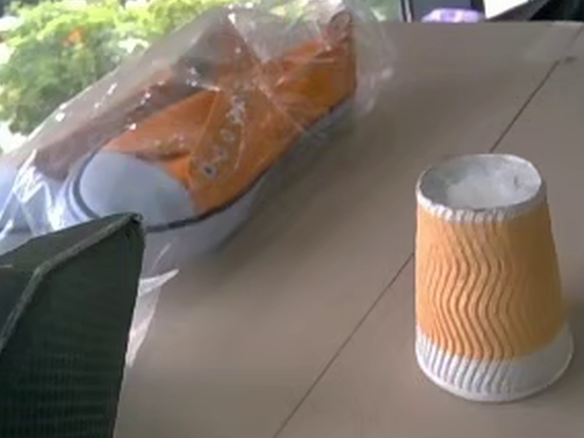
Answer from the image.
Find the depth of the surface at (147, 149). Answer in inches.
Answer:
18.3
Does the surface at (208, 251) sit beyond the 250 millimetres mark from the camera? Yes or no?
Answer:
yes
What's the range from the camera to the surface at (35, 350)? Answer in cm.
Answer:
7.2
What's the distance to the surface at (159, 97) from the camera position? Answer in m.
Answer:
0.521
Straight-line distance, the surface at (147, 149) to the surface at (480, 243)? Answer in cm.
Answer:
22.3
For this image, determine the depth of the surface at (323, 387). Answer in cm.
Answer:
36.2
